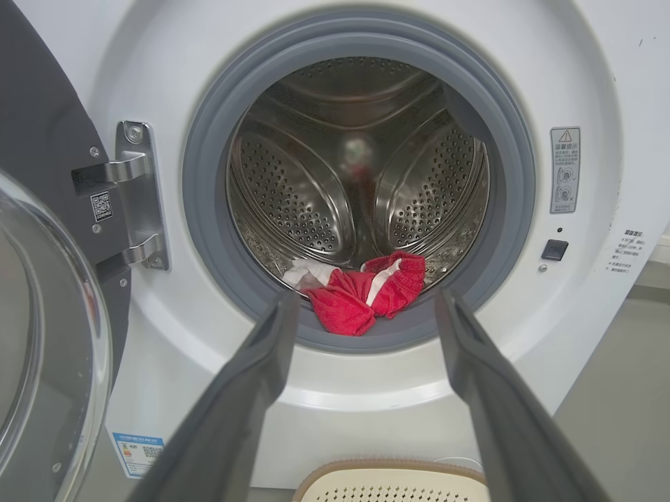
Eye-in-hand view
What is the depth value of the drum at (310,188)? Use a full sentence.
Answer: Seen from the camera, the drum at (310,188) lies at a depth of 66.6 centimetres.
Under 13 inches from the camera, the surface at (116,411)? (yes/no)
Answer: No
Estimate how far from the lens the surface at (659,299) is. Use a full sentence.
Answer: The surface at (659,299) lies at roughly 120.1 centimetres from the camera.
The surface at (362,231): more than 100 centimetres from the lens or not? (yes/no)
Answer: No
